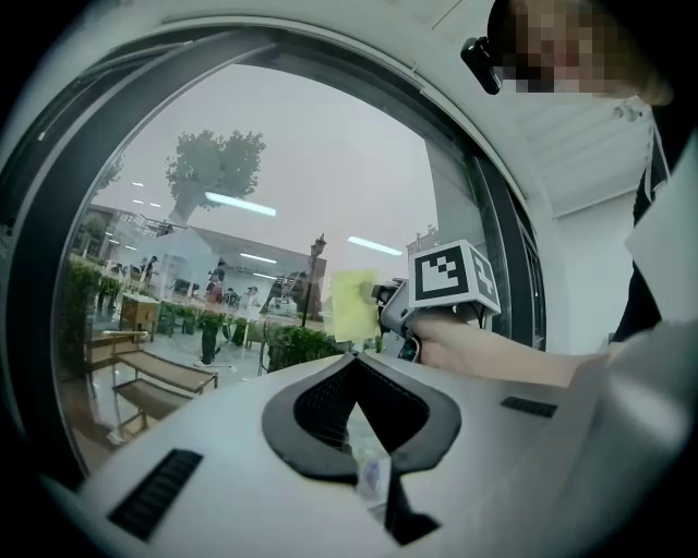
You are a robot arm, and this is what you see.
Q: Going by depth from the camera, is the spot at <392, 174> the nearer one relative to the spot at <437, 134>?
A: Yes
B: No
A: A
Q: Range to the spot at <440, 178>?
A: 48.0 centimeters
B: 92.2 centimeters
A: B
Q: Which is more close to camera, the spot at <339, 180> or the spot at <241, 173>?
A: the spot at <241, 173>
B: the spot at <339, 180>
A: A
Q: The spot at <337, 238>: less than 110 centimeters from camera?
A: Yes
B: No
A: A
Q: Could you estimate how far the spot at <264, 204> is from the camera?
A: 25.8 centimeters
B: 51.5 centimeters
A: B
Q: Give the 3D distance separating the spot at <440, 178> and the spot at <437, 134>.
A: 66.9 centimeters
B: 43.3 centimeters
A: B
